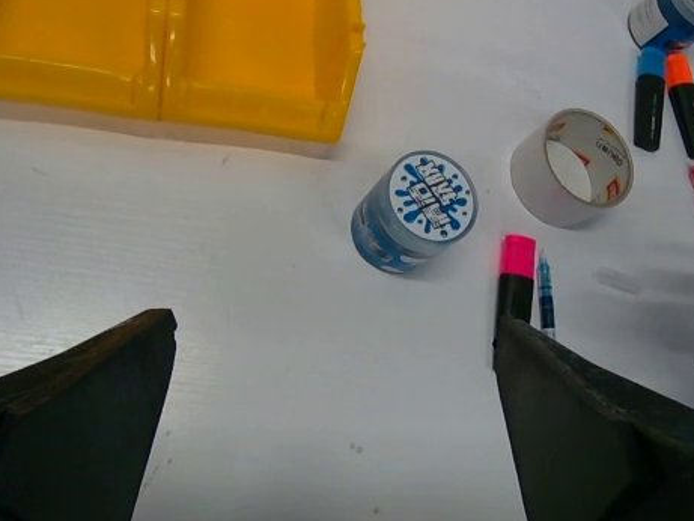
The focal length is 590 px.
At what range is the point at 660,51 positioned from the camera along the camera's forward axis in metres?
0.56

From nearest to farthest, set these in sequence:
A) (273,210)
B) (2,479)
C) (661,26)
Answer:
(2,479) < (273,210) < (661,26)

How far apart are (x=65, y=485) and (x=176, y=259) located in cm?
29.3

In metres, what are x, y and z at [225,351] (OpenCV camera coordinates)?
(-0.077, 0.057, 0.374)

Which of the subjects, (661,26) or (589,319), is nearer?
(589,319)

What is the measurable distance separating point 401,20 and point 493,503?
0.38 m

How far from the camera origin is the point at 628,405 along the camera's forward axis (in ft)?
0.28

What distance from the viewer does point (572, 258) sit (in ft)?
1.56

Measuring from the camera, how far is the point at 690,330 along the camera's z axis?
49.3 centimetres

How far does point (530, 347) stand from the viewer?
11.9cm

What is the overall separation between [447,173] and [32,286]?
10.32 inches

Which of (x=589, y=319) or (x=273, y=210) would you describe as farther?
(x=589, y=319)

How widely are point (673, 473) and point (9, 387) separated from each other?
0.310 feet

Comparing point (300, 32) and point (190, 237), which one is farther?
point (300, 32)

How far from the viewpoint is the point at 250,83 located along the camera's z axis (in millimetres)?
428

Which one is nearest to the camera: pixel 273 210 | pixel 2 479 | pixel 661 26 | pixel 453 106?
pixel 2 479

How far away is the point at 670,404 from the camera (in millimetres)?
89

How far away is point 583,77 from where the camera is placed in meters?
0.54

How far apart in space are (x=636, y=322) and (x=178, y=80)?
39.3cm

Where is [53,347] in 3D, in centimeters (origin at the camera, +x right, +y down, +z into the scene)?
(-17.1, 5.0, 34.5)

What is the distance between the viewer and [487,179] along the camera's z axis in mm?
471

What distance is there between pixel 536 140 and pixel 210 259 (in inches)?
10.28

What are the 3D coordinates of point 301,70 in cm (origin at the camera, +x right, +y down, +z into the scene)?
(-3.4, -14.3, 44.5)
